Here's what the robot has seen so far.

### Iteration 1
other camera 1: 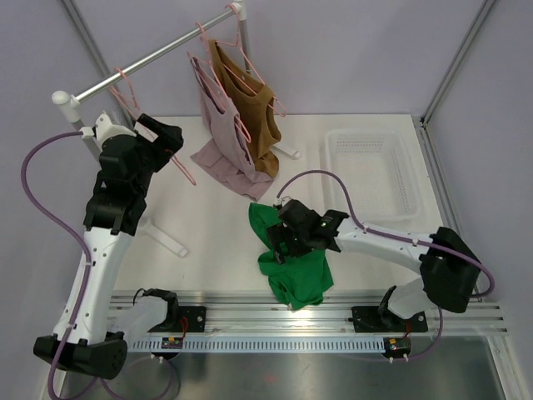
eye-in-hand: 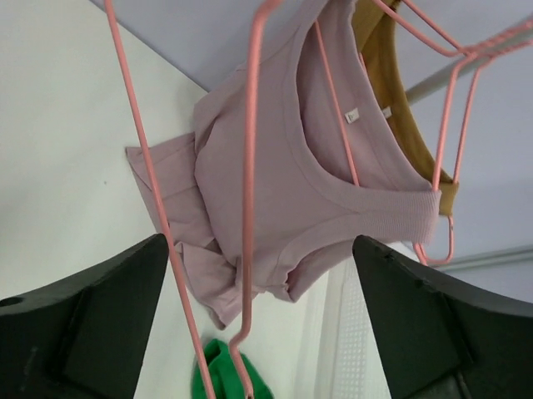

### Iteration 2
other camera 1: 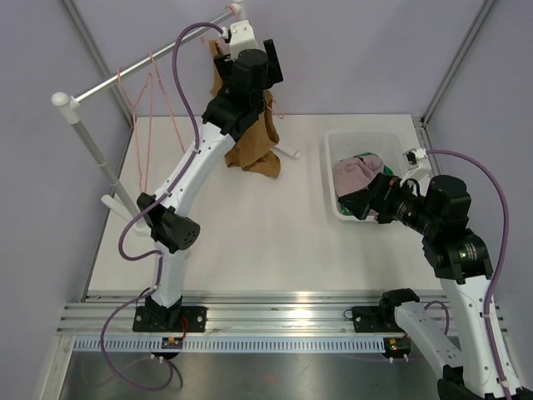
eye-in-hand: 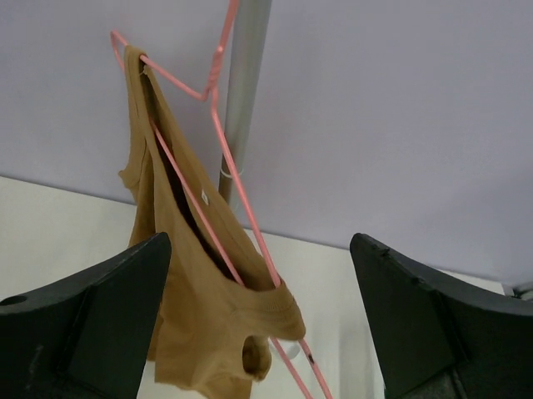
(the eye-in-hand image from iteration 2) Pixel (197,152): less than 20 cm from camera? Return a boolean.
false

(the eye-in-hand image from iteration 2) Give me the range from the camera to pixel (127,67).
29.1 cm

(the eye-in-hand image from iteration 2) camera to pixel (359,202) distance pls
53.7 cm

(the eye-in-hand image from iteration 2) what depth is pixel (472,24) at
30.0 cm

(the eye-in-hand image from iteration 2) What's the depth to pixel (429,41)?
31.6 cm

